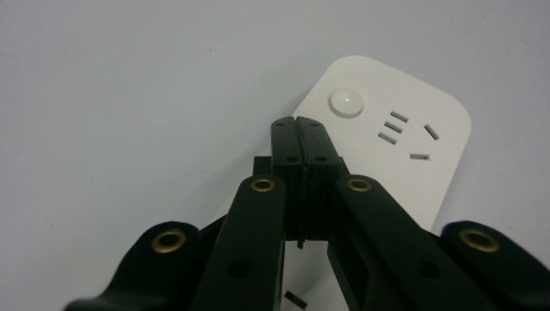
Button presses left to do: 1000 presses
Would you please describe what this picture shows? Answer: A black gripper with brass-coloured rings at its joints is held above a white power strip with a round button and socket slots, lying on a plain pale surface.
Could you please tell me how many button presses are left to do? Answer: There are 1000 presses left to do.
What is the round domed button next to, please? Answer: The socket slots
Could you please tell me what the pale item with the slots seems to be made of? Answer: White plastic
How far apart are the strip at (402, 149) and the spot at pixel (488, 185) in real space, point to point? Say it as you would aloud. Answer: six centimetres
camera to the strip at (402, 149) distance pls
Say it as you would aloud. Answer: eleven centimetres
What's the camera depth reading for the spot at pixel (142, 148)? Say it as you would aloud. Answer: fifteen centimetres
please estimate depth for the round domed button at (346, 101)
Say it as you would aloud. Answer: twelve centimetres
